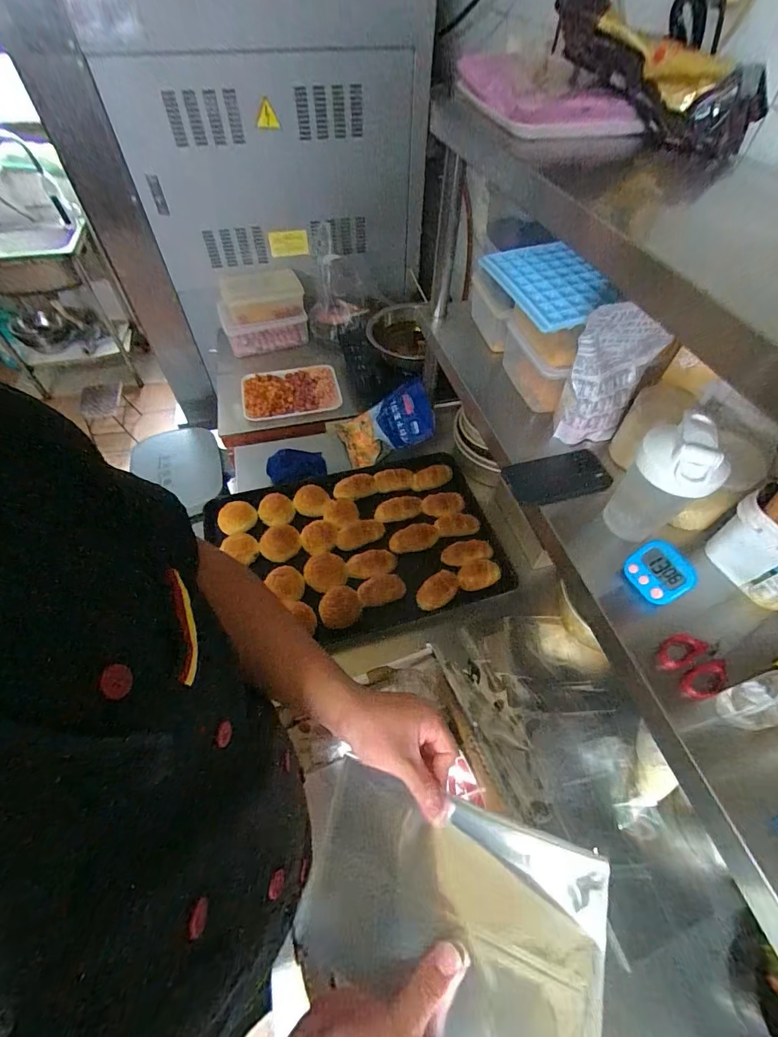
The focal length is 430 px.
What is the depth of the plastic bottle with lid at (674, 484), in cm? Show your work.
Opposite edges: (602, 518), (719, 437)
True size ~ 17.6 cm
Size in the image = sqrt((719 - 602)**2 + (518 - 437)**2) = 142 px
Distance = focal length * true size / size in the image = 430 * 17.6 / 142 = 53.3 cm
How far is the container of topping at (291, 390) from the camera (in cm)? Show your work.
Opposite edges: (241, 400), (339, 387)
True size ~ 27.8 cm
Size in the image = sqrt((339 - 241)**2 + (400 - 387)**2) = 99 px
Distance = focal length * true size / size in the image = 430 * 27.8 / 99 = 120.7 cm
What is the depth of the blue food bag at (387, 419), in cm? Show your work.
Opposite edges: (342, 443), (431, 403)
True size ~ 24.3 cm
Size in the image = sqrt((431 - 342)**2 + (443 - 403)**2) = 98 px
Distance = focal length * true size / size in the image = 430 * 24.3 / 98 = 106.6 cm
